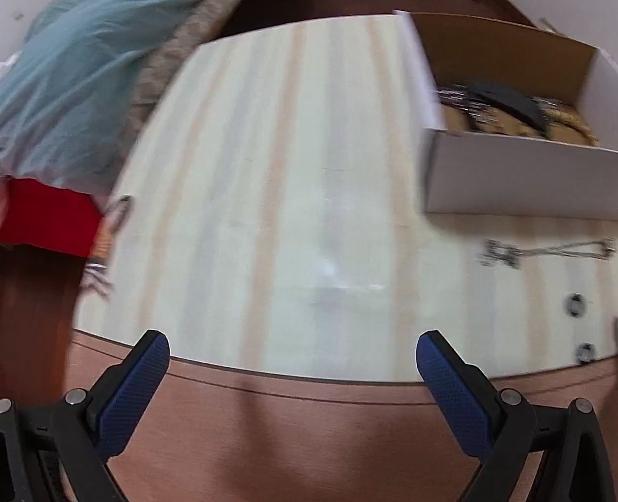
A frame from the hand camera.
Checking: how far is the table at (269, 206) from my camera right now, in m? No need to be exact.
It's 0.19 m away.
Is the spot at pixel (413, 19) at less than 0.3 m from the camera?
yes
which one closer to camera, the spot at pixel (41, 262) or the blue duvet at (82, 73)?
Looks like the blue duvet at (82, 73).
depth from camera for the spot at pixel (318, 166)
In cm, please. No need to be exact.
The spot at pixel (318, 166) sits about 20 cm away.
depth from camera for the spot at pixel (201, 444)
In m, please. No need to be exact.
About 0.15 m.
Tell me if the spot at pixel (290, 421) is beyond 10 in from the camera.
no
